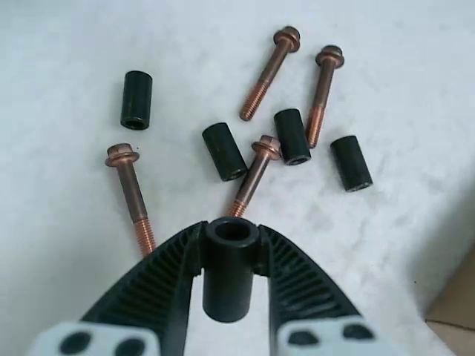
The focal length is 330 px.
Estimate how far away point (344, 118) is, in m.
0.239
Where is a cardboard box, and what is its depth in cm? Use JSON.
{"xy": [450, 315], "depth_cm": 18.8}
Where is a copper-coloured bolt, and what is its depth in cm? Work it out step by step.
Pixel: (286, 38)
Edges: (240, 110), (295, 28)
Size in the image = √((295 - 240)² + (110 - 28)²) = 99 px
True size ≈ 7.1 cm
Depth = focal length × true size / size in the image = 330 × 7.1 / 99 = 23.7 cm
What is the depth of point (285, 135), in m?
0.218
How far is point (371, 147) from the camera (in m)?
0.236
